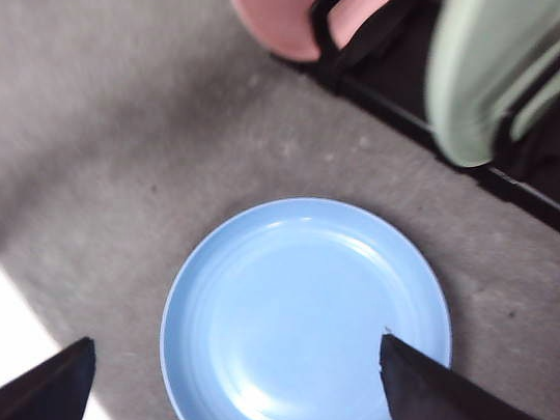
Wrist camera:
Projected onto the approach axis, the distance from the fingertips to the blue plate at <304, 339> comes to 0.183 m.
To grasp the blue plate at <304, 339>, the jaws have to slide right.
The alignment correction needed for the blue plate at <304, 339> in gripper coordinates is 0.048 m to the right and 0.117 m down.
